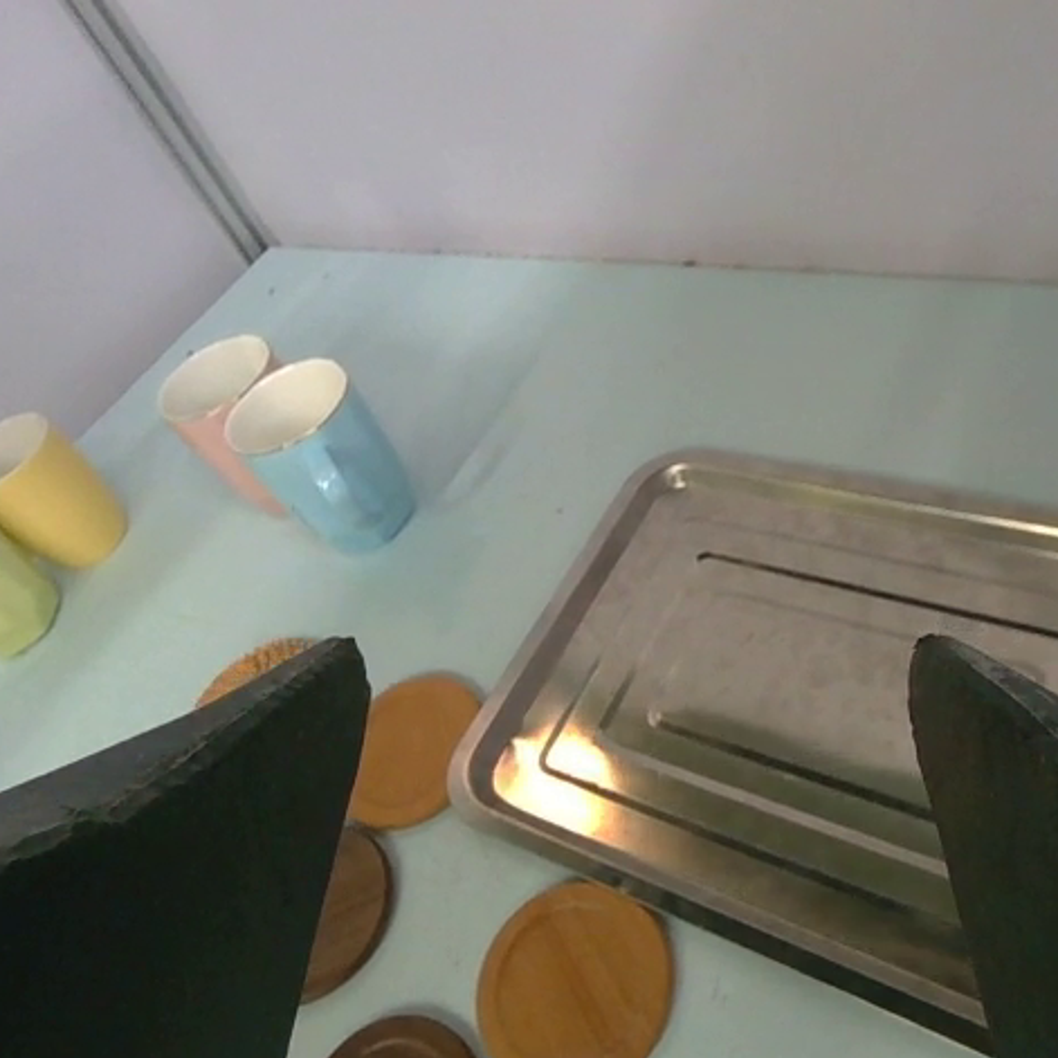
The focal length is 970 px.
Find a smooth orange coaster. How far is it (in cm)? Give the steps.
Location: (423, 713)
Endpoints: (383, 828), (435, 677)
Apparent size = sqrt((435 - 383)^2 + (828 - 677)^2) = 160 px
Physical size ≈ 8.8 cm
Distance = focal length * physical size / apparent size = 970 * 8.8 / 160 = 53.4 cm
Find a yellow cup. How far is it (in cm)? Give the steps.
Location: (19, 470)
Endpoints: (6, 531), (81, 456)
Apparent size = sqrt((81 - 6)^2 + (531 - 456)^2) = 106 px
Physical size ≈ 7.1 cm
Distance = focal length * physical size / apparent size = 970 * 7.1 / 106 = 65.0 cm
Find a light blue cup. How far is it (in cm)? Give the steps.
Location: (331, 495)
Endpoints: (262, 380), (396, 531)
Apparent size = sqrt((396 - 262)^2 + (531 - 380)^2) = 202 px
Physical size ≈ 12.7 cm
Distance = focal length * physical size / apparent size = 970 * 12.7 / 202 = 61.0 cm
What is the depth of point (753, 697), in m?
0.488
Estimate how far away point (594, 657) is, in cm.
53.6
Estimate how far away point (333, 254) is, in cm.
94.6
